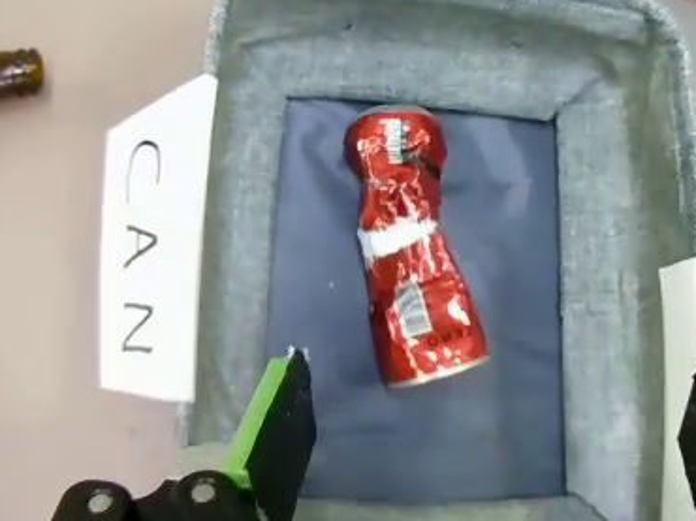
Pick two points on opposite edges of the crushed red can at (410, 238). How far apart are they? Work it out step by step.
Actual span ≈ 13.1 cm
Edge pixels: (387, 108), (436, 378)
Apparent span = √((436 − 387)² + (378 − 108)²) = 274 px
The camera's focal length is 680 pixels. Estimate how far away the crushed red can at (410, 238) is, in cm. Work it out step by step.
Distance from the camera = focal length × actual span / apparent span = 680 × 13.1 / 274 = 32.5 cm
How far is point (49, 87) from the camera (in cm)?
33.8
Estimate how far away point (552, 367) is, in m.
0.366
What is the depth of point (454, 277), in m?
0.319
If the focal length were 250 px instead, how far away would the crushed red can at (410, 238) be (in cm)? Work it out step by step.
Distance from the camera = focal length × actual span / apparent span = 250 × 13.1 / 274 = 12.0 cm
